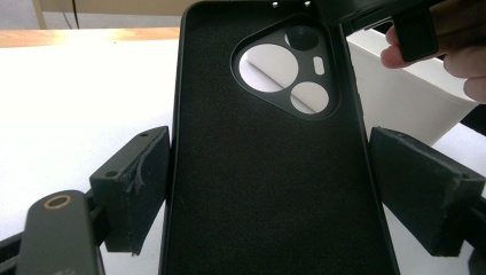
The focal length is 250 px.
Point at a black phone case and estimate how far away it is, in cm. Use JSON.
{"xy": [274, 210], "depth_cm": 8.0}
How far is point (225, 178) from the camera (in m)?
0.084
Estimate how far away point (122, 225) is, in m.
0.064
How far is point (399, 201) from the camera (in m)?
0.077
